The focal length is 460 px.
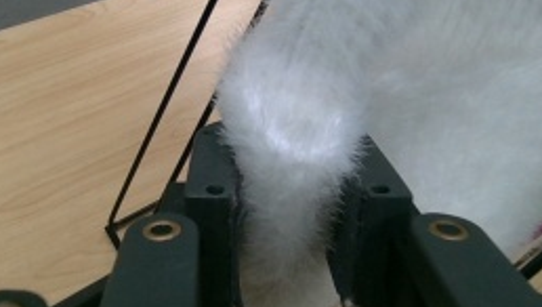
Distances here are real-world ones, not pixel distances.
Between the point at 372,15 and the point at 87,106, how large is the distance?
292 mm

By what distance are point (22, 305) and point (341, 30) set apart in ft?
0.217

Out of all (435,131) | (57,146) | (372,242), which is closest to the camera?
(372,242)

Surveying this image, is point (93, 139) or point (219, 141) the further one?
point (93, 139)

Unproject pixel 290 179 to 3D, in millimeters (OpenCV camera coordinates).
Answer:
(3, 5, 85)

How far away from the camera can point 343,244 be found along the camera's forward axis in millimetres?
86

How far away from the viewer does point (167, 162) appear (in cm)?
30.8

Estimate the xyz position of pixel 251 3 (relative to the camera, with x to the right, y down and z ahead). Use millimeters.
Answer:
(-20, -147, 438)

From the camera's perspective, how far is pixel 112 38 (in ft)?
1.250

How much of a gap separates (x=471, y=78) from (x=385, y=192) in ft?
0.144

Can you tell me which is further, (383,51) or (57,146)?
(57,146)

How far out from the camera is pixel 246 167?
0.281 ft

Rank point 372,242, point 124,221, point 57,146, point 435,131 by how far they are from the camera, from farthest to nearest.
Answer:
point 57,146 > point 124,221 > point 435,131 > point 372,242

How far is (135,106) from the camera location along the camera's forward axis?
0.336 m

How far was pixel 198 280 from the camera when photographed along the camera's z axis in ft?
0.206

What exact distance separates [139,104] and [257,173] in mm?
275

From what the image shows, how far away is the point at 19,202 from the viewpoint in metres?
0.273

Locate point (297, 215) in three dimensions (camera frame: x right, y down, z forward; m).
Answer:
(0.005, 0.012, 0.089)

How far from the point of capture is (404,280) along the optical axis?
75mm

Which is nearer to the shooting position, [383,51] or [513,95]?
[383,51]

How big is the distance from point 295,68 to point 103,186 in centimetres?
23.8

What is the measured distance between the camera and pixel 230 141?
0.087m

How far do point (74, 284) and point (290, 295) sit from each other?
0.630ft
